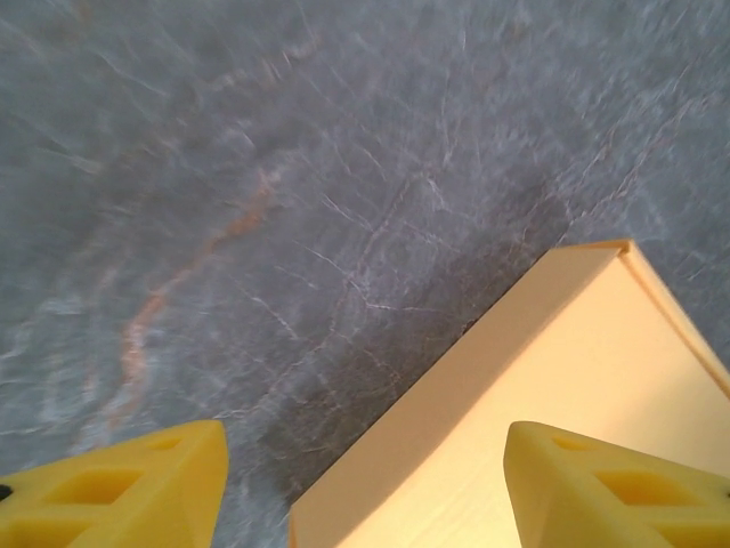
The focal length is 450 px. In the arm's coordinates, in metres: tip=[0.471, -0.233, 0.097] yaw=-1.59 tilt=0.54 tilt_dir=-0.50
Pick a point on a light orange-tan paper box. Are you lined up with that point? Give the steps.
Light orange-tan paper box: at (589, 351)
Where the gripper would land: (311, 371)
Error right in the picture ≈ 0.087 m
Error up in the picture ≈ 0.010 m
Picture right, in the arm's axes = (cos(yaw), sin(yaw)) = (cos(-1.59), sin(-1.59)) = (-0.019, -1.000)
Picture up, in the arm's axes = (-sin(yaw), cos(yaw)) = (1.000, -0.019)
Move = error right × picture right + error up × picture up = 0.087 × (-0.019, -1.000) + 0.010 × (1.000, -0.019) = (0.008, -0.087) m
Target = tip + move = (0.471, -0.233) + (0.008, -0.087) = (0.479, -0.320) m
Length of the move = √(0.008² + (-0.087)²) = 0.087 m
Lined up (within 0.02 m)? 0.087 ≥ 0.02, so no
